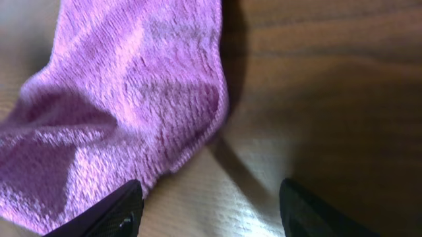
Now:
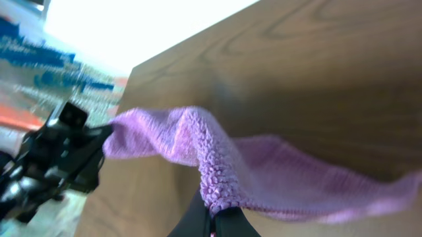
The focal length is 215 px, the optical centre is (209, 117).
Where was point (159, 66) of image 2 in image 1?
out of view
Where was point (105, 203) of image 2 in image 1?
out of view
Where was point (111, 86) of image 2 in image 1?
out of view
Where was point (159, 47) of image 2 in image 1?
out of view
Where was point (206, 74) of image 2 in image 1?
out of view
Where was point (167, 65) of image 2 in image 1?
out of view
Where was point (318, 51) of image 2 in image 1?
out of view
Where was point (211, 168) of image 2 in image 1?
moved
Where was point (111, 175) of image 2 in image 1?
out of view
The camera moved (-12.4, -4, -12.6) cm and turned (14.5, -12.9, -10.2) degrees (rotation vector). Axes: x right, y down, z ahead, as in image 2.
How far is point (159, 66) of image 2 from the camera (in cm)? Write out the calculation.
In image 1: out of view, so can't triangulate
Depth ≈ 74.3 cm
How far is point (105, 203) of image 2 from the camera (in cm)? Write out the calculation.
In image 1: out of view, so can't triangulate
Depth ≈ 67.0 cm
